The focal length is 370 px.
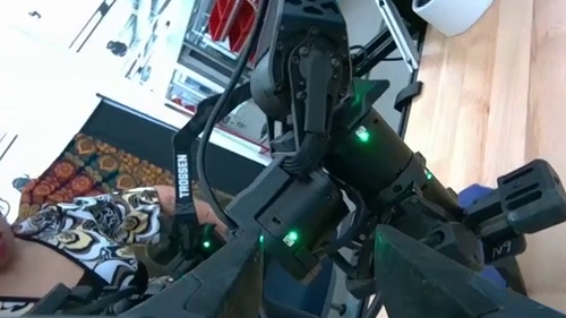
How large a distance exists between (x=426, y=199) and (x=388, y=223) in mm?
33

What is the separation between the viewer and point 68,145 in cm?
230.6

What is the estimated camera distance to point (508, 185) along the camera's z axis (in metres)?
0.273

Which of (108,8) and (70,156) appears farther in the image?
(108,8)

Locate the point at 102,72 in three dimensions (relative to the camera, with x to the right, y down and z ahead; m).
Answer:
(-1.423, -0.676, 2.926)

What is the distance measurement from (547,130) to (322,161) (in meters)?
0.243

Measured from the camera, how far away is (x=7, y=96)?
298.2cm

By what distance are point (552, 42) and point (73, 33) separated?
151.19 inches

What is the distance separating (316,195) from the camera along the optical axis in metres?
0.249

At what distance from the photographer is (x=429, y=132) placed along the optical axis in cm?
51.6

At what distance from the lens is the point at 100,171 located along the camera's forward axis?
89.88 inches

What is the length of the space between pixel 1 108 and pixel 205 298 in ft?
12.095

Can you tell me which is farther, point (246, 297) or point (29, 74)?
point (29, 74)

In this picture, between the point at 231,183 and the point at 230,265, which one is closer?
the point at 230,265

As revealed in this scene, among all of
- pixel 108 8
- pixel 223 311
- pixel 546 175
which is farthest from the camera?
pixel 108 8

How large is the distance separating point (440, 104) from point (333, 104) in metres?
0.344

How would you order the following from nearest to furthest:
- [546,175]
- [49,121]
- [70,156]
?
1. [546,175]
2. [70,156]
3. [49,121]

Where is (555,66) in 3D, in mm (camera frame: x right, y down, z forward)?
(281, -96, 377)

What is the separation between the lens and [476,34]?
0.524 meters

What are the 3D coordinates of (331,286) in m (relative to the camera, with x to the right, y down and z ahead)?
(0.169, 0.449, 1.263)

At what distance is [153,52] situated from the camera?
359.7 centimetres

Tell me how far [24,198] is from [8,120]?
124.4 centimetres

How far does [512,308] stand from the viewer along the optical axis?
0.193 feet
